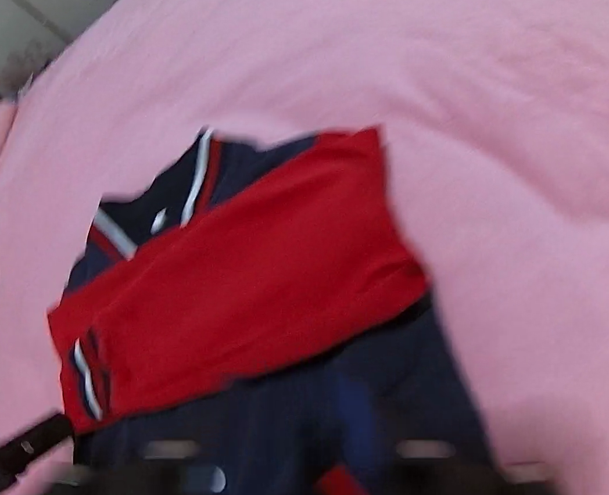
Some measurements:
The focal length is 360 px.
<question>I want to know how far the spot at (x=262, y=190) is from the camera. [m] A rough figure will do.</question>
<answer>Approximately 0.21 m.</answer>
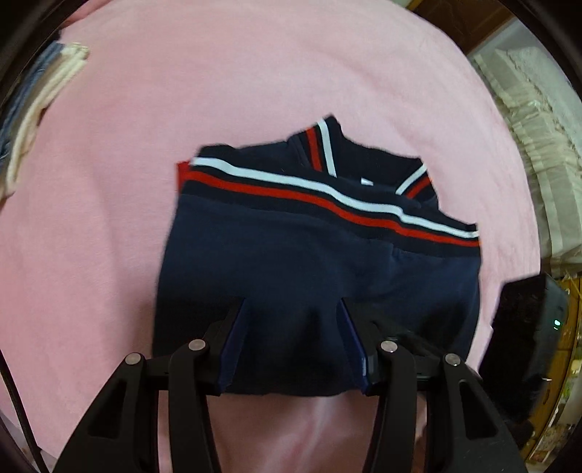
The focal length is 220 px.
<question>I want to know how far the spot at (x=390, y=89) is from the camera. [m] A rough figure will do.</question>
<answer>Approximately 0.26 m.</answer>
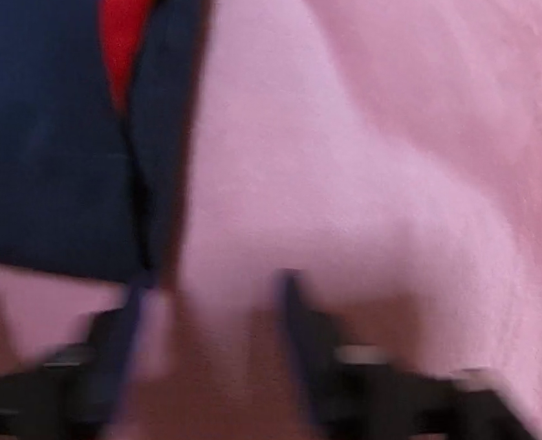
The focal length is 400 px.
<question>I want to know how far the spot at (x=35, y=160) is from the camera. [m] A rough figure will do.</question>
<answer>Approximately 0.14 m.</answer>
